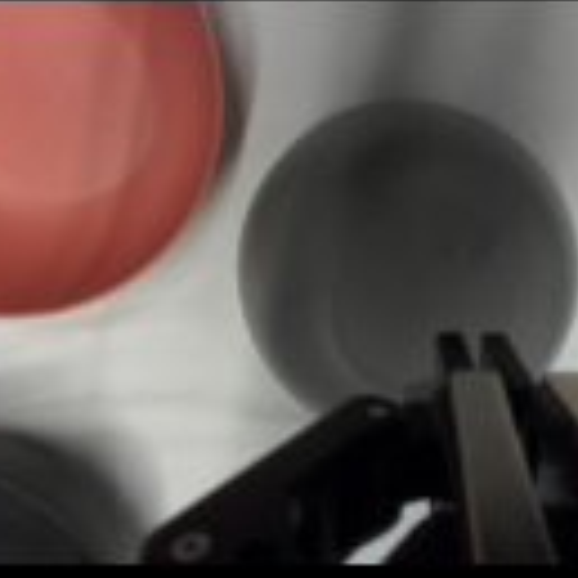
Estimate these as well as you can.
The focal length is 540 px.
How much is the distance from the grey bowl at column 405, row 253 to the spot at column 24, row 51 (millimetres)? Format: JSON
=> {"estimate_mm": 193}
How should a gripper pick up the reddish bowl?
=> Pinch it gently by the rim, with one finger inside and one outside, and keep it level while lifting.
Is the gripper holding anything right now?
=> It doesn't appear to be holding anything, though its fingers are over part of a round grey bowl.
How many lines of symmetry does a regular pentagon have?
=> A regular pentagon has five lines of symmetry.
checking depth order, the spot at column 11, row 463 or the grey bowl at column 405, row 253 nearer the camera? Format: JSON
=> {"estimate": "grey bowl at column 405, row 253"}
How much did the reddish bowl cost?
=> The photo can't tell me that.
